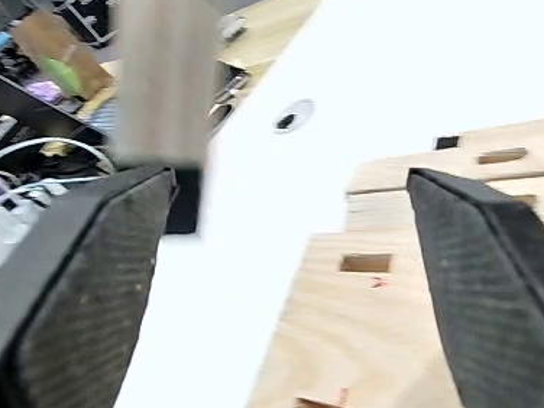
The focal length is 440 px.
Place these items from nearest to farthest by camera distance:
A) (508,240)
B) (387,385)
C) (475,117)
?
(508,240) → (387,385) → (475,117)

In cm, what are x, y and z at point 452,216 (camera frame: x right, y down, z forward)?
(3.2, 0.2, 7.8)

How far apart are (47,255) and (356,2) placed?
689 mm

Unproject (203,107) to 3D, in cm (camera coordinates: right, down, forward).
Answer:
(-2.2, -3.1, 13.9)

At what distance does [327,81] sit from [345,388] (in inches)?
15.14

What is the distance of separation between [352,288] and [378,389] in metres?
0.06

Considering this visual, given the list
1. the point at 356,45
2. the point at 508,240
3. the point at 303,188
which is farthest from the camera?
the point at 356,45

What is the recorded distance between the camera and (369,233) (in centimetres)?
29.7

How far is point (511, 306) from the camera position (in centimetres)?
6.1

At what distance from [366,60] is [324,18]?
212 millimetres

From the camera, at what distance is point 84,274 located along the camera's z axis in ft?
0.21

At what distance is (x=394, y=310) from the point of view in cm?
24.5

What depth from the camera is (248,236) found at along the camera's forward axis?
41.0cm

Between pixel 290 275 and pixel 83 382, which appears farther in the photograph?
pixel 290 275

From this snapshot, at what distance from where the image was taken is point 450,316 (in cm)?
8.3

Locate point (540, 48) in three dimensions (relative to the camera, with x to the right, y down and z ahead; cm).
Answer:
(22.7, -13.1, 35.2)

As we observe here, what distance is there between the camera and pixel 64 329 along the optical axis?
6.2 centimetres

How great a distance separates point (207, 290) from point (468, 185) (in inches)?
13.16

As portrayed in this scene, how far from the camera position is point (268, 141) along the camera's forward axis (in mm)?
512

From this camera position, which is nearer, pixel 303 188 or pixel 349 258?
pixel 349 258

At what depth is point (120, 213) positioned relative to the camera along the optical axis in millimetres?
76

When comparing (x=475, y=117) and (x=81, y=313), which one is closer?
(x=81, y=313)

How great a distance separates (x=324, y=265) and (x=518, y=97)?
205 mm
